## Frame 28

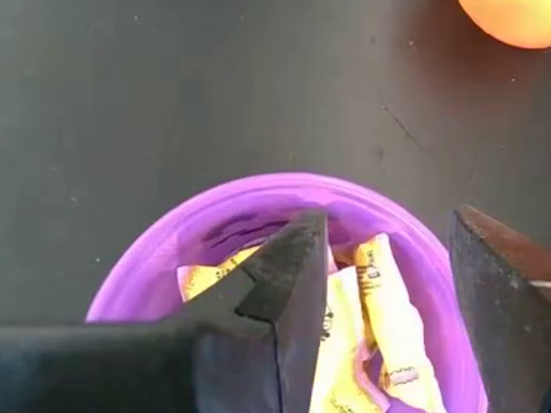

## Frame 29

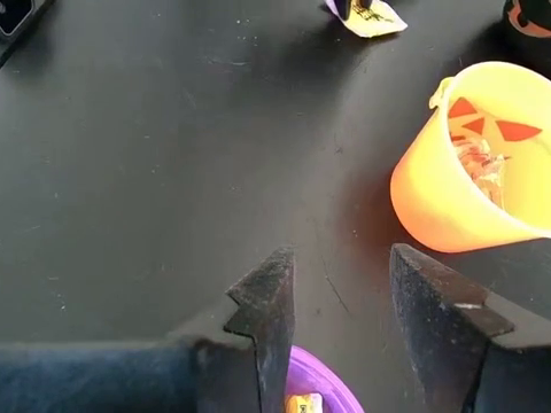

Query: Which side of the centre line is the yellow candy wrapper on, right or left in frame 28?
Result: right
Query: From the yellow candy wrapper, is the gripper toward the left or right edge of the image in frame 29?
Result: left
